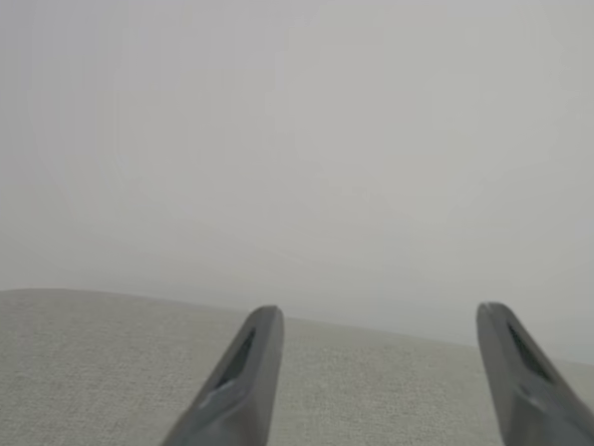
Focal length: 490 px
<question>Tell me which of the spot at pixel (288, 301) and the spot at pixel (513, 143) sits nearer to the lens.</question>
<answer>The spot at pixel (513, 143).</answer>
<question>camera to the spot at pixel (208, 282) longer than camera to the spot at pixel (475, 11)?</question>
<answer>Yes.</answer>
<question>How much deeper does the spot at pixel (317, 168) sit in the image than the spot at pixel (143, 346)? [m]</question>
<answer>0.171 meters.</answer>
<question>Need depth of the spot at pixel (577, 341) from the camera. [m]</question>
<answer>0.634 meters.</answer>
